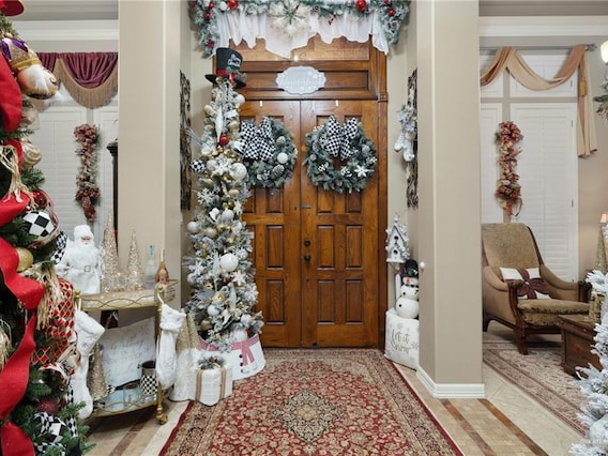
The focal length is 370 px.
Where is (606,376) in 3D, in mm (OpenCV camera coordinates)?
(1104, 542, 1354)

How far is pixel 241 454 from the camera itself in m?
1.97

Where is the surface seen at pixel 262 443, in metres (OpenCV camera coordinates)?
(-0.23, 1.22, 2.06)

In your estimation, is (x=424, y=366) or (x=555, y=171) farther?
(x=555, y=171)

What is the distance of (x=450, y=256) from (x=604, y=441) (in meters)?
1.49

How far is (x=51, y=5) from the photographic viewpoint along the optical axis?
4.10 m

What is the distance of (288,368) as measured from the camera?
318cm

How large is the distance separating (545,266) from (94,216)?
5379 mm

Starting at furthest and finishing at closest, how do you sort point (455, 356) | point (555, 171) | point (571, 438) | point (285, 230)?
point (555, 171)
point (285, 230)
point (455, 356)
point (571, 438)

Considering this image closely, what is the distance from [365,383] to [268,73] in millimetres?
3082

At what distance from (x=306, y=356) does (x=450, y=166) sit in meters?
2.13

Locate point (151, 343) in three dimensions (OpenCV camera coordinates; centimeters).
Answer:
(-103, 78, 245)

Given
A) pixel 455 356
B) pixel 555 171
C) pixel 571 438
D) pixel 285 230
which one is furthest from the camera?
pixel 555 171

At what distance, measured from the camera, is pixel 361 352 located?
142 inches

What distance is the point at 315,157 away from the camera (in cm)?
363

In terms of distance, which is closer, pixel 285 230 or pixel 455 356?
pixel 455 356

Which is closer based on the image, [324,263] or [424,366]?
[424,366]

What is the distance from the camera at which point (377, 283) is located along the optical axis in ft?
12.4

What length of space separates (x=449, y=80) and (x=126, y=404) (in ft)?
10.0

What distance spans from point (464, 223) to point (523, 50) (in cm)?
332

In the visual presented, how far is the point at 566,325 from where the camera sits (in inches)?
122

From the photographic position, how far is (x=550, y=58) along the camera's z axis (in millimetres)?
4633

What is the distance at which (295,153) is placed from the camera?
12.0 feet
